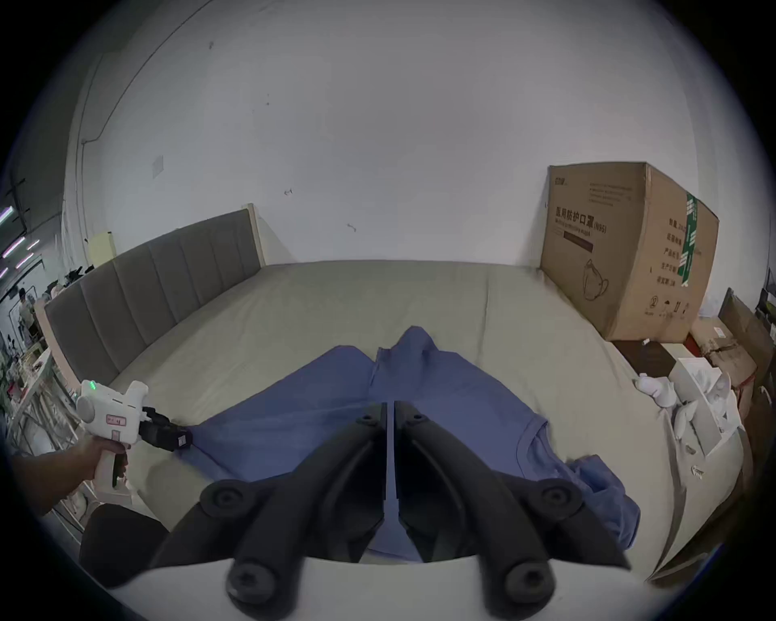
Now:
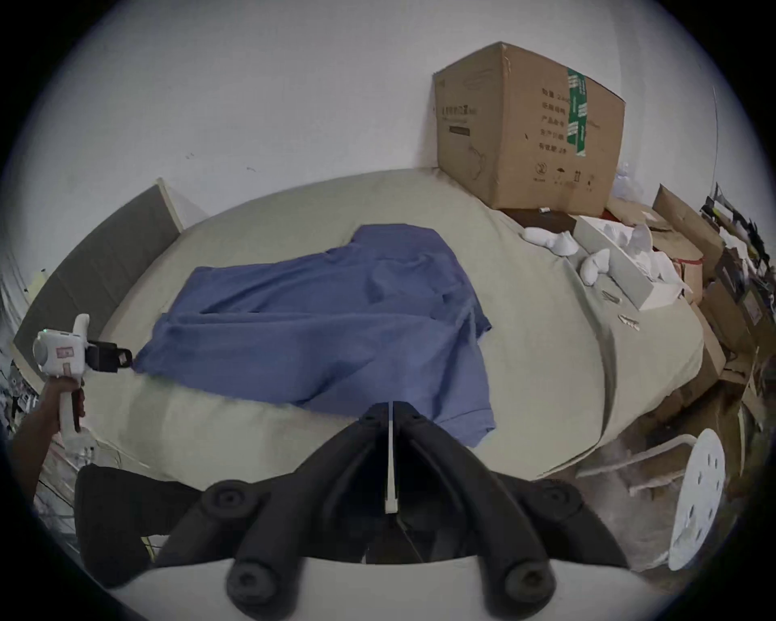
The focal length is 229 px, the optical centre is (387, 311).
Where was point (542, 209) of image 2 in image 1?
[644, 341]
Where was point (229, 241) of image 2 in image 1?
[325, 313]
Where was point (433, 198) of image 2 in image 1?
[552, 319]
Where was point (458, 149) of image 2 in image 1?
[573, 261]
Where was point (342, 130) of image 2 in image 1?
[454, 211]
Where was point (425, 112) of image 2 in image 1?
[537, 207]
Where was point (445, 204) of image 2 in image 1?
[566, 331]
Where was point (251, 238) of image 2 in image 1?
[355, 321]
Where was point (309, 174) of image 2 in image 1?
[411, 249]
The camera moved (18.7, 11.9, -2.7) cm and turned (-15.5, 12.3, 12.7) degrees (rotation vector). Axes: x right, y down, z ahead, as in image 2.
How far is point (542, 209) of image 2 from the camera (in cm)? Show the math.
Match in image 1: (644, 341)
Lens distortion: too large to triangulate
Depth by eye ≈ 56.6 cm
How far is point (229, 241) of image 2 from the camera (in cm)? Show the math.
Match in image 1: (325, 313)
Lens distortion: too large to triangulate
Depth by eye ≈ 60.8 cm
